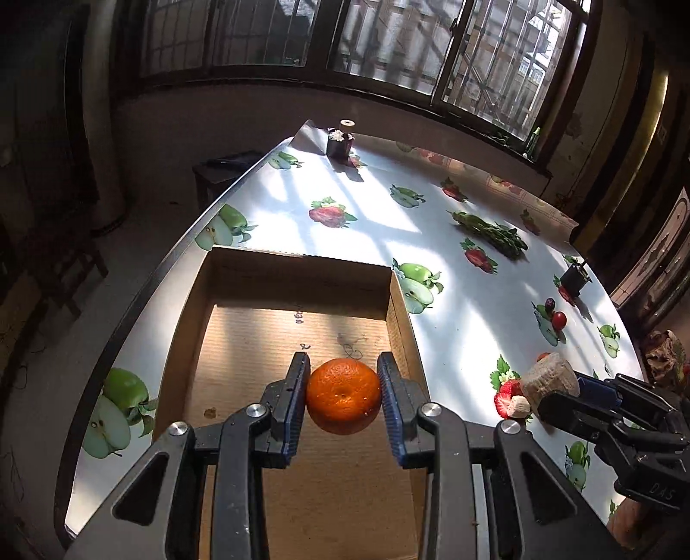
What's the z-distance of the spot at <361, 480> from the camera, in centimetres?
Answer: approx. 17.2 cm
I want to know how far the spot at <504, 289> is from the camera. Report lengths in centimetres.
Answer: approx. 37.8 cm
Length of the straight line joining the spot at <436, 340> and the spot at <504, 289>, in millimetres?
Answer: approx. 191 mm
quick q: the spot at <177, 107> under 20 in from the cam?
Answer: no
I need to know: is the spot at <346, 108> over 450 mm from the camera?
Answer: yes
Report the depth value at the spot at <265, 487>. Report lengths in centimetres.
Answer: approx. 15.3 cm
